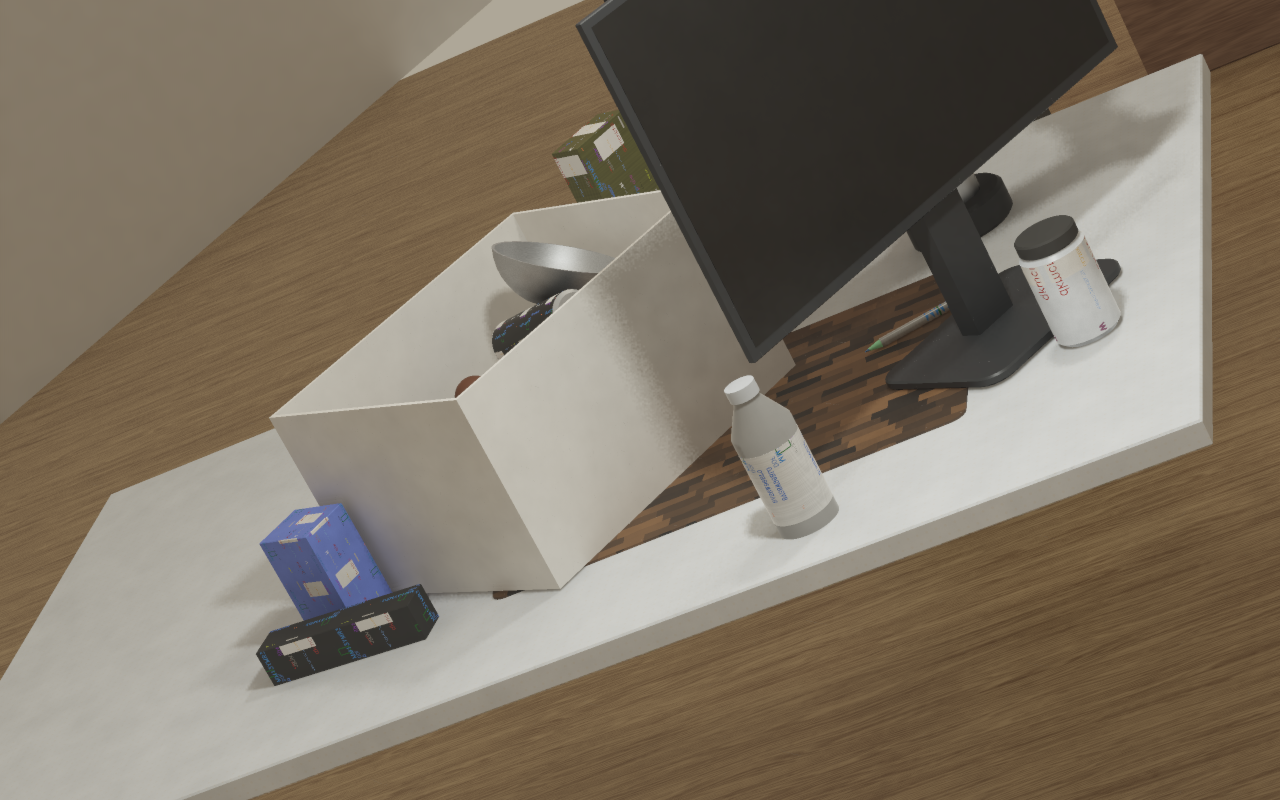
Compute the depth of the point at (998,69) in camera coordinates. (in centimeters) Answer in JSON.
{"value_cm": 356}
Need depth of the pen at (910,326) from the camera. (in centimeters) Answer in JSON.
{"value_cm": 367}
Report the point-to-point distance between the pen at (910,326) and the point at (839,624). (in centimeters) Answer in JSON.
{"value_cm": 117}
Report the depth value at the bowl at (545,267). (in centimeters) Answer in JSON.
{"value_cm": 367}
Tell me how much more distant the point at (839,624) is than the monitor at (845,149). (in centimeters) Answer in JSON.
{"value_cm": 135}
